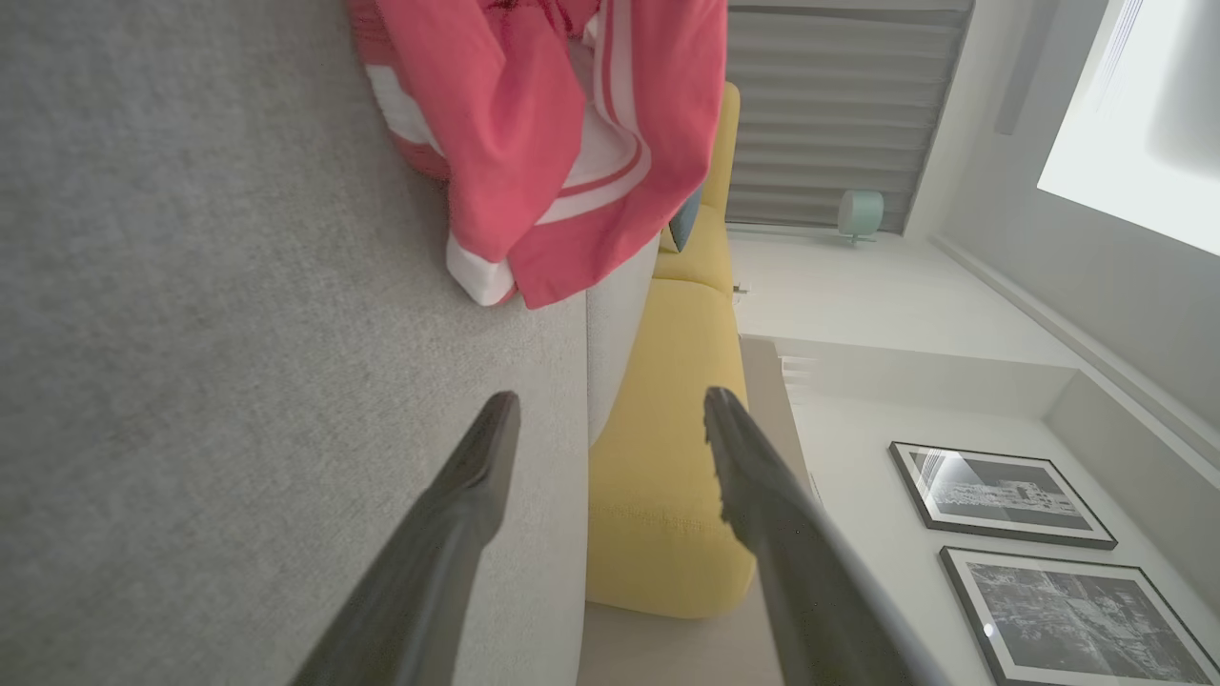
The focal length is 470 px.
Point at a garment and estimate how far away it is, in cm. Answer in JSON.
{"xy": [548, 96], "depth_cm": 13.9}
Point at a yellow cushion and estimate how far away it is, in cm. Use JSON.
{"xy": [671, 565], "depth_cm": 84.4}
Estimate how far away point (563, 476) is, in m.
0.379
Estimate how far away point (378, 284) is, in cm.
14.3
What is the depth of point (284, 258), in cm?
11.1
